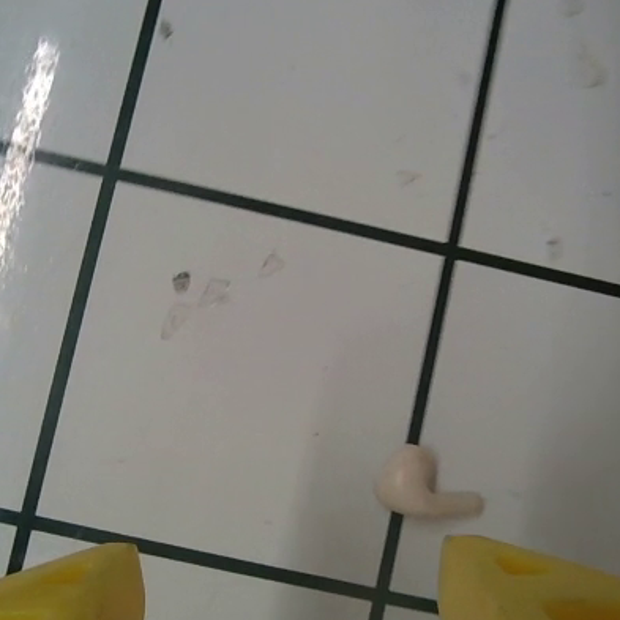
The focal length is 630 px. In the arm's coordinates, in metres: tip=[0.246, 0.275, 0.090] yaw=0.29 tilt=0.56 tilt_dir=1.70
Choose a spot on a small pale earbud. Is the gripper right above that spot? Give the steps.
Small pale earbud: at (406, 488)
Spot straight below the gripper: (257, 490)
Error right in the image: about 0.041 m
Error up in the image: about -0.001 m
Image right, in the arm's axes = (cos(yaw), sin(yaw)) = (cos(0.29), sin(0.29)) = (0.958, 0.286)
Image up, in the arm's axes = (-sin(yaw), cos(yaw)) = (-0.286, 0.958)
Move = error right * image right + error up * image up = 0.041 * (0.958, 0.286) + (-0.001) * (-0.286, 0.958) = (0.040, 0.011) m
Goal = tip + move = (0.246, 0.275) + (0.040, 0.011) = (0.286, 0.286) m
Length of the move = sqrt(0.040^2 + 0.011^2) = 0.041 m
Lined up (within 0.02 m)? 0.041 >= 0.02, so no
